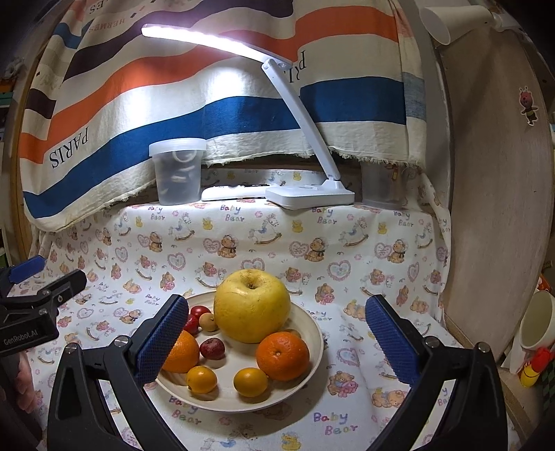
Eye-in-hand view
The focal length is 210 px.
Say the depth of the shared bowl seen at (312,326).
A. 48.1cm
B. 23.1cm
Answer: B
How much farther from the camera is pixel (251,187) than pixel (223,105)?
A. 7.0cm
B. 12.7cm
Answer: A
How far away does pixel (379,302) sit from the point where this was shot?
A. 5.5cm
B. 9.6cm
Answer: B
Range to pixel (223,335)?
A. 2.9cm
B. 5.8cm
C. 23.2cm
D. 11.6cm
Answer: C
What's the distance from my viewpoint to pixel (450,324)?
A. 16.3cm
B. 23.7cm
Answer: B
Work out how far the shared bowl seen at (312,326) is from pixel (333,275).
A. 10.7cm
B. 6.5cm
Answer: A
